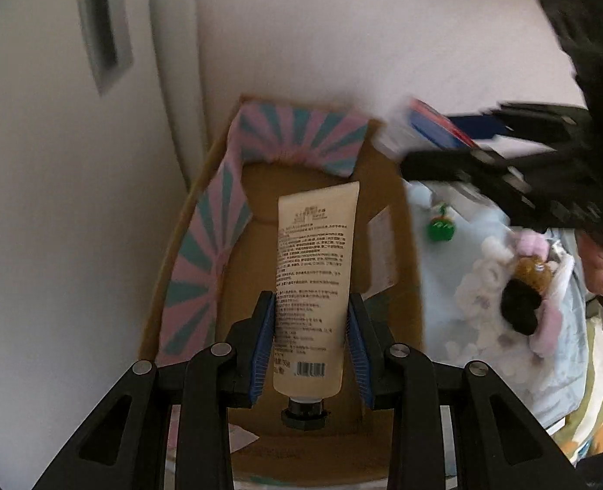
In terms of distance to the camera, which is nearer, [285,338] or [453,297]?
[285,338]

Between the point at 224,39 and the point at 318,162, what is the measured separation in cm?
19.0

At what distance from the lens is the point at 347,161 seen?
0.309 meters

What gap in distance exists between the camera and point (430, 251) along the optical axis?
0.317 meters

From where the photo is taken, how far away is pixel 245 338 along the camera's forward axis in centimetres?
8.9

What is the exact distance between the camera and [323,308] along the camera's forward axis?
10.4 centimetres

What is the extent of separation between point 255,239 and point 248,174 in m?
0.094

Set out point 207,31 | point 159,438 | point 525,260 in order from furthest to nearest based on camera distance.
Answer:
point 525,260 > point 207,31 > point 159,438

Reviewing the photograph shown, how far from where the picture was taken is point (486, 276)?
1.016ft

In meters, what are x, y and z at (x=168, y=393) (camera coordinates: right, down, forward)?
(-0.042, 0.046, 0.067)

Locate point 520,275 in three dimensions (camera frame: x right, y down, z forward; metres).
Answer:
(0.310, 0.044, 0.285)

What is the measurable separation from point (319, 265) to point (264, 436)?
182 millimetres

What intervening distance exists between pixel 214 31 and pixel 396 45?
0.194m

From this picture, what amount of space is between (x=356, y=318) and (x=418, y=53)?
272 mm

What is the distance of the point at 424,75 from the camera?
22.8 centimetres

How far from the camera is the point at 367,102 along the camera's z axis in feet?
0.892

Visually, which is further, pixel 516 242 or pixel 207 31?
pixel 516 242

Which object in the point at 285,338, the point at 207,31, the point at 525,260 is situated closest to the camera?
the point at 285,338

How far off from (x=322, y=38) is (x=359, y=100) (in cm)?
8.7

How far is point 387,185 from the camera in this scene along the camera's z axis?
24.0 cm

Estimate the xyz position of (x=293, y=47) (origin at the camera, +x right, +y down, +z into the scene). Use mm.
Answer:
(-10, -204, 223)

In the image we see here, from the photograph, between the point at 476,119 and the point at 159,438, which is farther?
the point at 476,119

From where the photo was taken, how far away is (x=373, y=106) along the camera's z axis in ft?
0.902
